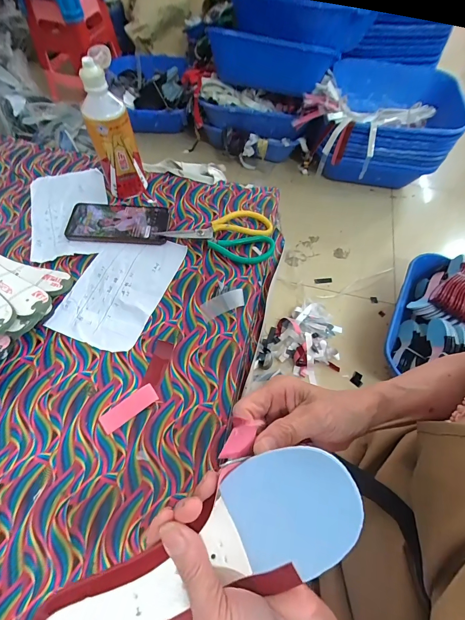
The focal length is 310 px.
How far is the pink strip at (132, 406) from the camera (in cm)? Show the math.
Edges: (102, 428), (154, 390)
Actual size across the view ≈ 7.9 cm
Size in the image = √((154 − 102)² + (428 − 390)²) = 64 px
Distance from the camera = focal length × actual size / size in the image = 310 × 7.9 / 64 = 38.3 cm
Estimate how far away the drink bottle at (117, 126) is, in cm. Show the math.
Edges: (84, 56), (134, 196)
Actual size across the view ≈ 23.5 cm
Size in the image = √((134 − 84)² + (196 − 56)²) = 149 px
Distance from the camera = focal length × actual size / size in the image = 310 × 23.5 / 149 = 48.9 cm
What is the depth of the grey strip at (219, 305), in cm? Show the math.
Edges: (201, 313), (243, 294)
Actual size across the view ≈ 6.7 cm
Size in the image = √((243 − 201)² + (313 − 294)²) = 46 px
Distance from the camera = focal length × actual size / size in the image = 310 × 6.7 / 46 = 45.2 cm
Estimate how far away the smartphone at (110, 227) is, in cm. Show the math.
Edges: (67, 222), (168, 227)
Actual size across the view ≈ 16.9 cm
Size in the image = √((168 − 67)² + (227 − 222)²) = 101 px
Distance from the camera = focal length × actual size / size in the image = 310 × 16.9 / 101 = 51.9 cm
